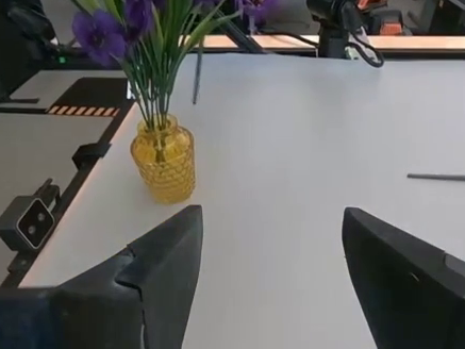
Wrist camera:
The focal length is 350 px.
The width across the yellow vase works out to 7 cm.
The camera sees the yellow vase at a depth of 39 cm.
